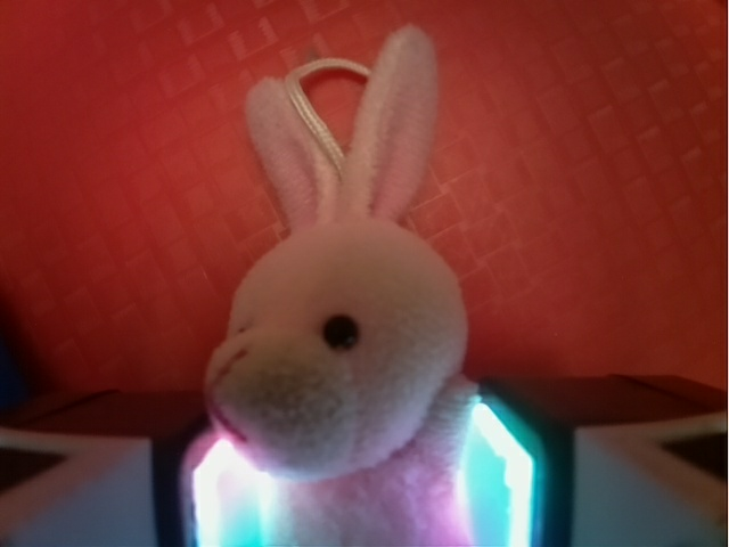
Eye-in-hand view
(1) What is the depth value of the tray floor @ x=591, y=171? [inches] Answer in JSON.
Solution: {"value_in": 3.4}
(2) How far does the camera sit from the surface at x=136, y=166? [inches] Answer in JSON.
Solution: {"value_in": 3.5}
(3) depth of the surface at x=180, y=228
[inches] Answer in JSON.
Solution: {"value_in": 3.6}
